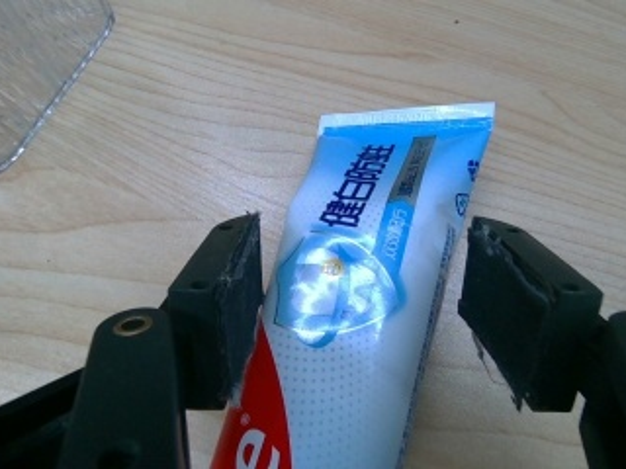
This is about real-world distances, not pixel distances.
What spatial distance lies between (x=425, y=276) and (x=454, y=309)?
3.2 cm

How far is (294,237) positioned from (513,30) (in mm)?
136

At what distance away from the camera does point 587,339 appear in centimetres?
6.8

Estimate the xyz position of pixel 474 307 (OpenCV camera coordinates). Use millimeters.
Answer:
(36, 16, 92)

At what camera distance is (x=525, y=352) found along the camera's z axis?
0.243 ft

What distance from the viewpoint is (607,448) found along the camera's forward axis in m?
0.061

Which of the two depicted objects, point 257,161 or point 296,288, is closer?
point 296,288

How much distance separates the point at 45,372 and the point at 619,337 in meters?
0.138

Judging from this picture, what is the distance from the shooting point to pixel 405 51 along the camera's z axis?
0.546ft

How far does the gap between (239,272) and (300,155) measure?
0.077m

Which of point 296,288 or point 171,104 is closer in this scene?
point 296,288

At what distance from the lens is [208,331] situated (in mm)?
71

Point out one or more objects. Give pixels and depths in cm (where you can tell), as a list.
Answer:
- clear plastic box (2, 67)
- toothpaste tube (376, 264): 10.3 cm

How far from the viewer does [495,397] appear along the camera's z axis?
0.119 metres

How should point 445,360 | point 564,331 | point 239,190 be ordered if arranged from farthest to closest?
point 239,190, point 445,360, point 564,331

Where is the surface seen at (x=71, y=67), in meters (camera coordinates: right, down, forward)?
(-0.088, -0.061, 0.158)

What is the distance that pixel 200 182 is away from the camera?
145 mm

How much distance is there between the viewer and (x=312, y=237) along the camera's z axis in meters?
0.109
